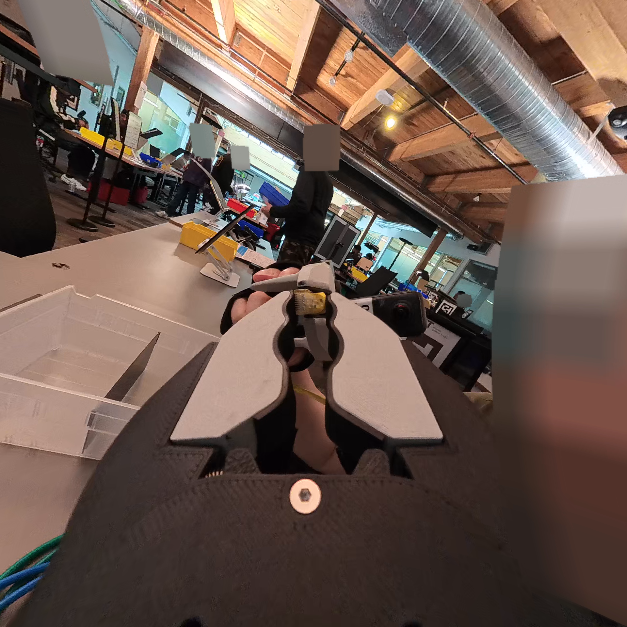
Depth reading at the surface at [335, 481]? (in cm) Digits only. 5.2
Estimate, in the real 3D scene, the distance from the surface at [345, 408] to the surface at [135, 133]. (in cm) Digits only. 389.0
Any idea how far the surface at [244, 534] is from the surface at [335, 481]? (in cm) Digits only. 1.8
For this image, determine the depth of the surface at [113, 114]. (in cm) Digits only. 232.0
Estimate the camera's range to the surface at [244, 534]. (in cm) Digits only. 4.5
